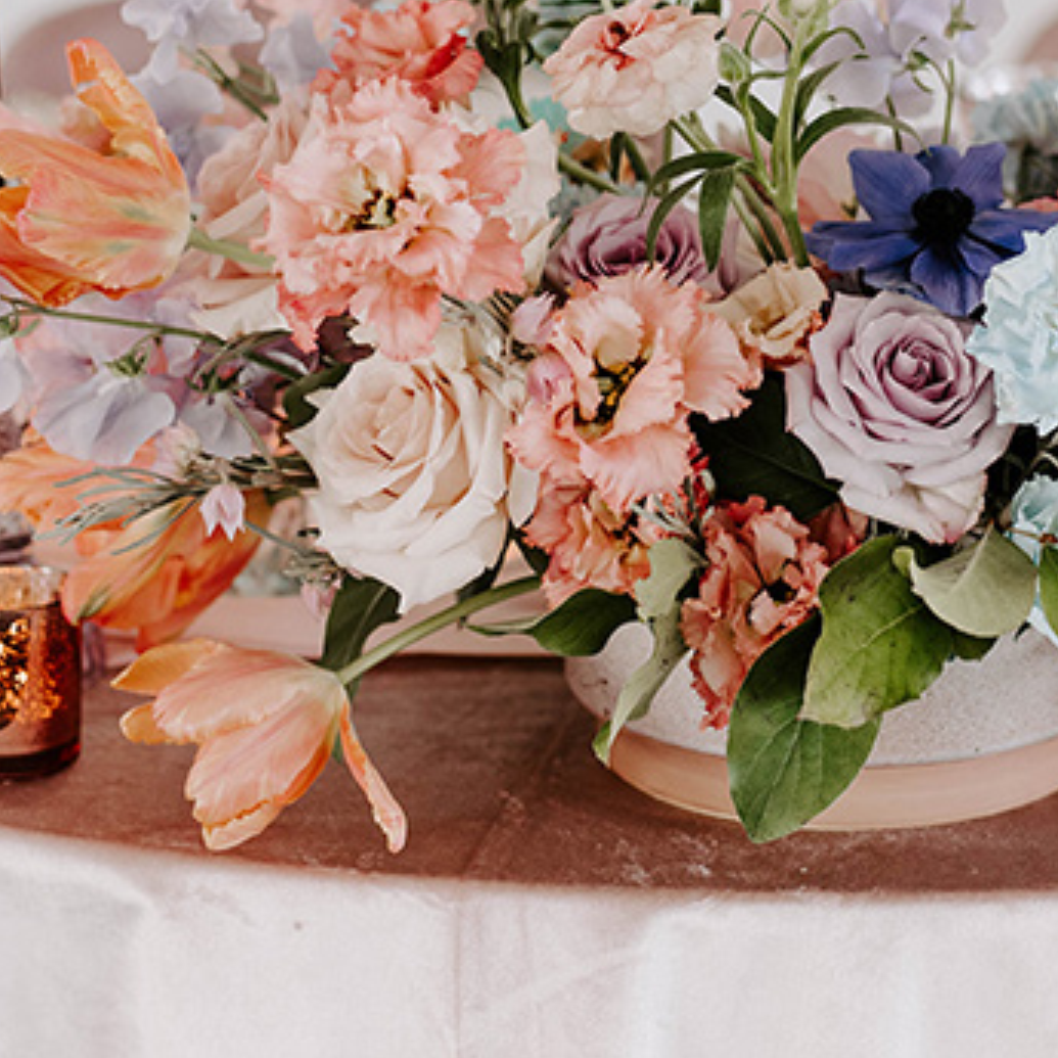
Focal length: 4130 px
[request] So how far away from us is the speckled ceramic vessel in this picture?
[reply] 121.2 centimeters.
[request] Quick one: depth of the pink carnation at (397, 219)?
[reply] 109.8 centimeters.
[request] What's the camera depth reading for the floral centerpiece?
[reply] 112.6 centimeters.
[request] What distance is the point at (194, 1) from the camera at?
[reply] 125.1 centimeters.
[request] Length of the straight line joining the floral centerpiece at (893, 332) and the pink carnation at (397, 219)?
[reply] 13.9 centimeters.
